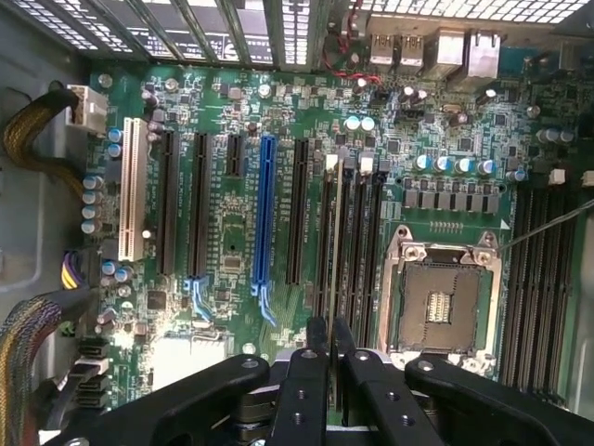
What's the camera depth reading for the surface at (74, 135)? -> 22.0 cm
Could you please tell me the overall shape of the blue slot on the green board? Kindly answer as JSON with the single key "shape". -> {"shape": "long thin rectangle"}
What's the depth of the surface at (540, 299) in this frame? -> 23.5 cm
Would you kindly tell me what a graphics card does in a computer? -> It produces the images that are shown on the screen.
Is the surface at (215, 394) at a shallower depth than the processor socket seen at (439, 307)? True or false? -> True
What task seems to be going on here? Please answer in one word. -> Assembly
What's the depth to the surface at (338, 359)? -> 12.0 cm
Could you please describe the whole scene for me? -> A black gripper reaches in from the bottom of the view over a green circuit board inside a metal case. The board has long slots in black, blue and off-white, along with a metal-framed square socket on the right. Bundles of dark, sleeved cables run along the left side, and perforated metal lets light in at the top.
